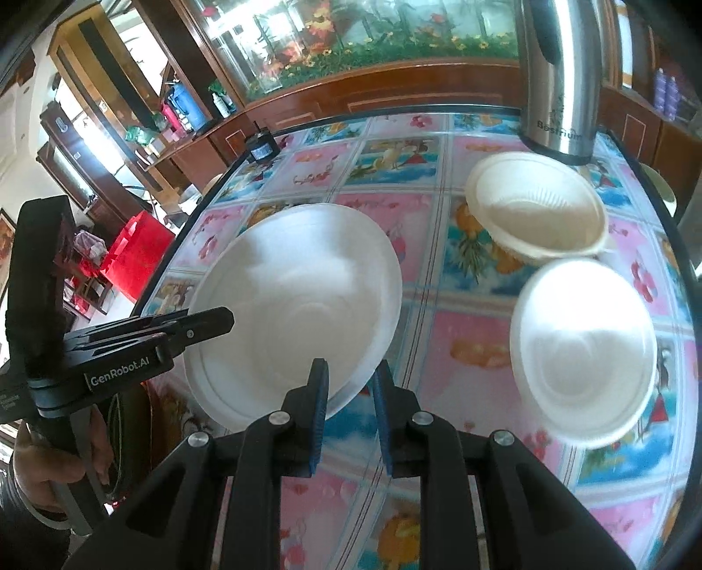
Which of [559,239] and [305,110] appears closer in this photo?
[559,239]

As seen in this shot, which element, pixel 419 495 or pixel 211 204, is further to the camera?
pixel 211 204

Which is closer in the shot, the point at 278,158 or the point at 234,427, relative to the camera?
the point at 234,427

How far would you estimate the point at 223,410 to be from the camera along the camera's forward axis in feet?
0.445

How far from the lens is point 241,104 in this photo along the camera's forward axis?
41.95 inches

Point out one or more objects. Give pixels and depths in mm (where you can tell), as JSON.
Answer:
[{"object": "cream ribbed bowl", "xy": [538, 210], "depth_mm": 228}, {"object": "steel kettle", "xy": [557, 78]}, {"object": "white foam bowl", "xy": [584, 351]}]

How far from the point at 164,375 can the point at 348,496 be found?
26.8cm

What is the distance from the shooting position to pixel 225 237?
37.8cm

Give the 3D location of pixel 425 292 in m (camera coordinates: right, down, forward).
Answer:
(0.066, -0.004, 0.225)

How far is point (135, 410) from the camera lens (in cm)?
20.0

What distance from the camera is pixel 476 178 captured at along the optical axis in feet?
0.712

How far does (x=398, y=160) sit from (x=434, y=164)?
53 mm

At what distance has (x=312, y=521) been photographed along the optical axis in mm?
153

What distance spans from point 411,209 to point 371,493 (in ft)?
0.898

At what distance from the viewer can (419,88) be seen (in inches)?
32.64

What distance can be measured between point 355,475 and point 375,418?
0.156ft

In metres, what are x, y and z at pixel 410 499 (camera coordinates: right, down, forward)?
(0.043, 0.141, 0.146)

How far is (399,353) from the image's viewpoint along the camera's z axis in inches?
8.11
